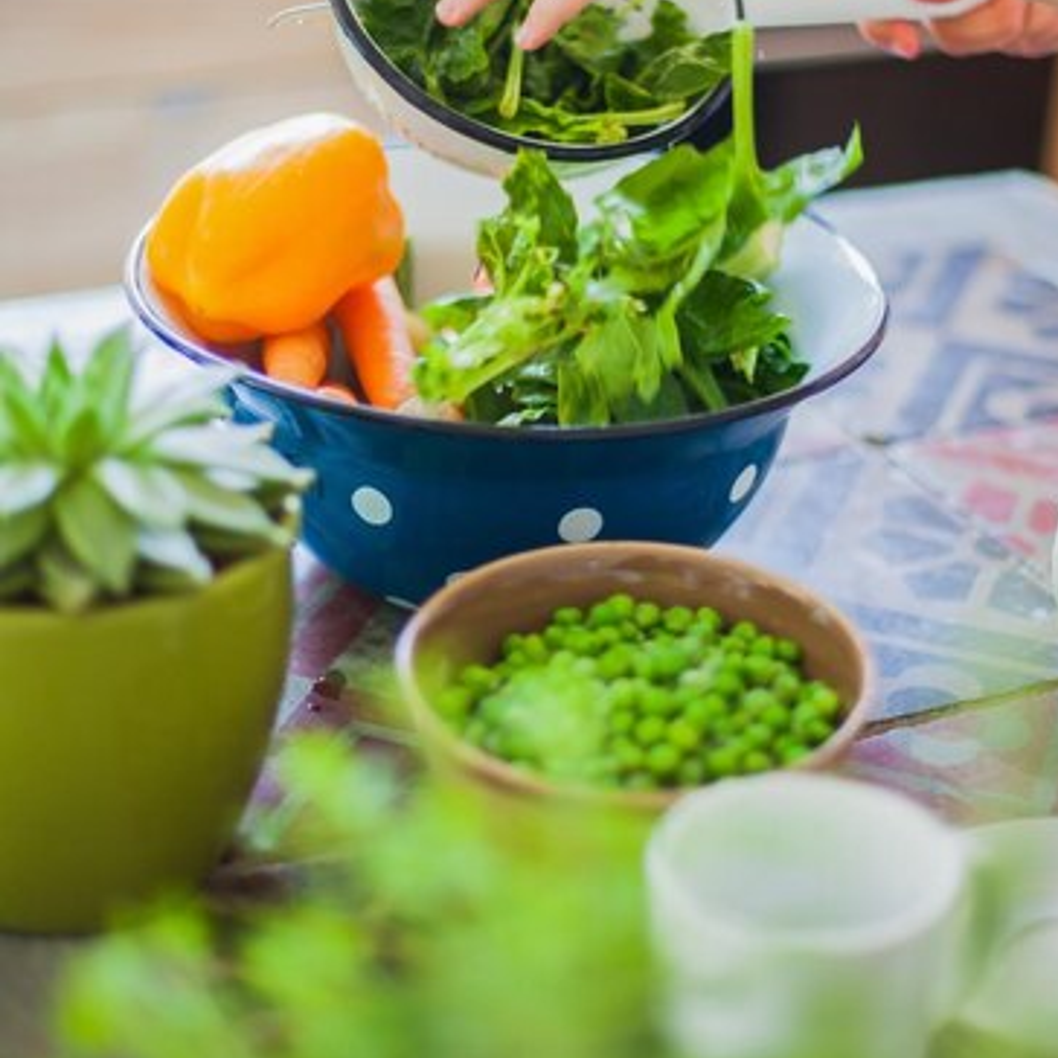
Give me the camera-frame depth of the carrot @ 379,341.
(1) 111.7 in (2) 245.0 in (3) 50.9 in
(3)
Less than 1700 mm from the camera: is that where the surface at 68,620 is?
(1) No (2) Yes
(2)
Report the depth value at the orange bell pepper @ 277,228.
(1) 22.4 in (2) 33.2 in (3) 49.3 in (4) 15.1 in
(3)
